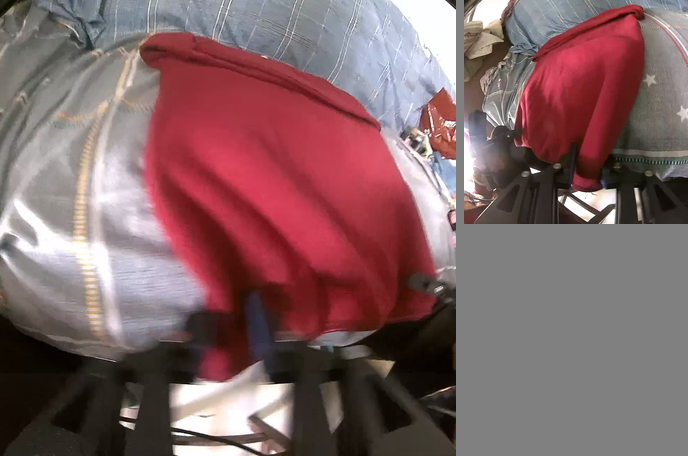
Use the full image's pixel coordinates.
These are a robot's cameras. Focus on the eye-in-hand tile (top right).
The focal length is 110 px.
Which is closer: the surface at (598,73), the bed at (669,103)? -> the bed at (669,103)
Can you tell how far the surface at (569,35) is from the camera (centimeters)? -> around 23.5 cm
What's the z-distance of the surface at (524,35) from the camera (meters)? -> around 0.453 m
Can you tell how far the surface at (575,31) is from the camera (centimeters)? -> around 22.3 cm
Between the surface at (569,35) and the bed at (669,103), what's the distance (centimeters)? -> around 28.3 cm
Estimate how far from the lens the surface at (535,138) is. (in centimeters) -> around 16.8 cm
